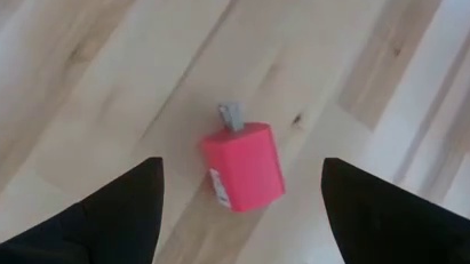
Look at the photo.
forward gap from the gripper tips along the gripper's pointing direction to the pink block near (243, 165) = 7.2 centimetres
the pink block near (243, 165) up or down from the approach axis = down
